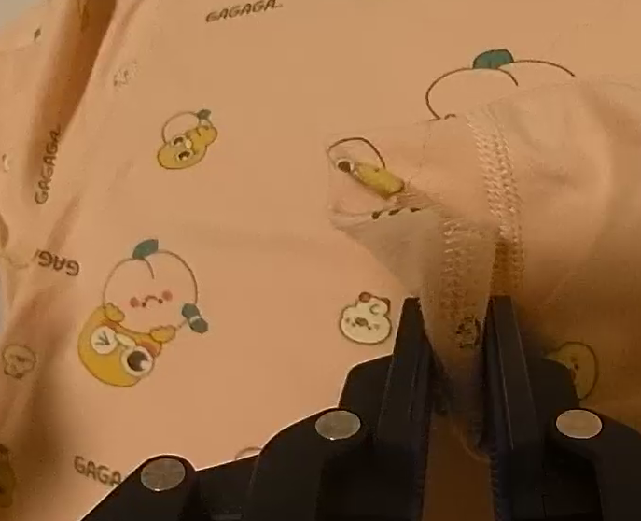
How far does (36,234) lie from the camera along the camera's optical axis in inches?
7.61

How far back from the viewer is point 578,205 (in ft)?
0.354

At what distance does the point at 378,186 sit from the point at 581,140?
46 millimetres

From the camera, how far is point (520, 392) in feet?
0.269

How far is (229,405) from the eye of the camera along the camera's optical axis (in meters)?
0.135

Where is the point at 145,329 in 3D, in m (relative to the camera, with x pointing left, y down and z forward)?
(0.050, 0.020, 0.156)

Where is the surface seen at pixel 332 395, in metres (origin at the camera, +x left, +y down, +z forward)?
(-0.002, 0.029, 0.123)

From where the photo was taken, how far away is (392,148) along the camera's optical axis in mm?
131

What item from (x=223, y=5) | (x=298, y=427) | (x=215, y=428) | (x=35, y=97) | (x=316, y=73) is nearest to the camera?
(x=298, y=427)

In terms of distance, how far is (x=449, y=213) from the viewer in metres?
0.117

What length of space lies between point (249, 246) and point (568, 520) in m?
0.103

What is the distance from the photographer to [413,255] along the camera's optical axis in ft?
0.387

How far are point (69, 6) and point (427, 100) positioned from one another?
0.176 meters

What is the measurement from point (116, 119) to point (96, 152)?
1.4 centimetres

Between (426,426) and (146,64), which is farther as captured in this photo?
(146,64)

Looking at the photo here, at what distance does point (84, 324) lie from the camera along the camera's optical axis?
0.169 metres

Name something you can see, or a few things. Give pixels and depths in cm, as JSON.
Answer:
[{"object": "shirt", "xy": [374, 51], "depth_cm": 15.0}]

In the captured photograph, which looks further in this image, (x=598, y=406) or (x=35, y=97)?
(x=35, y=97)
